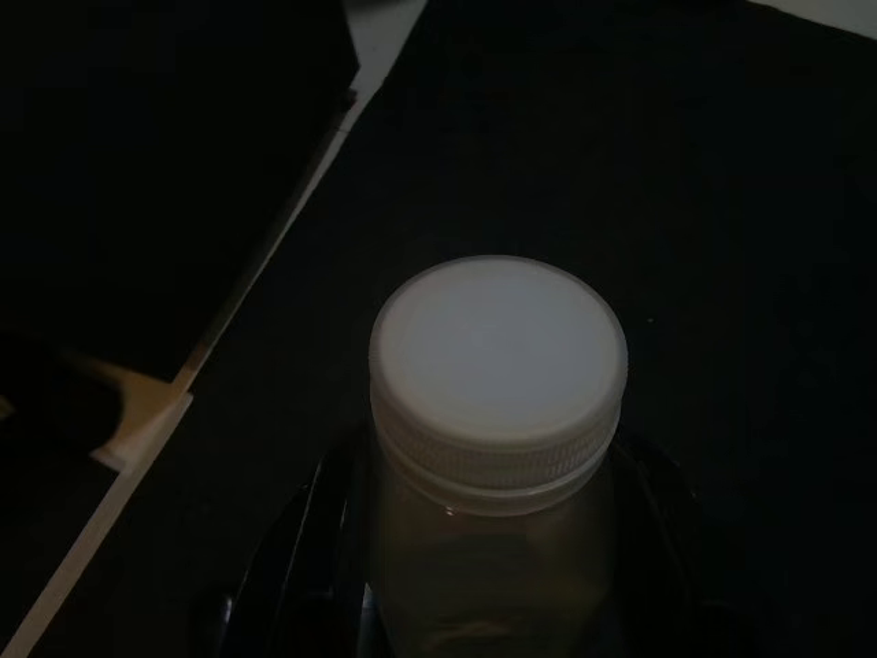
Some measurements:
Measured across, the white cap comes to 3.3 centimetres.
